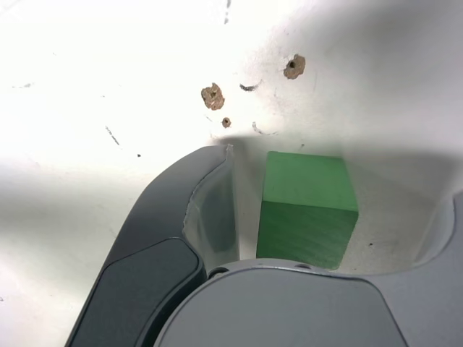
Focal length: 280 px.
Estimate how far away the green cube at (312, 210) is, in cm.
10.8
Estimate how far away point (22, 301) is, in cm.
30.7
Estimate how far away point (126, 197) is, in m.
0.184
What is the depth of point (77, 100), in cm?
14.7
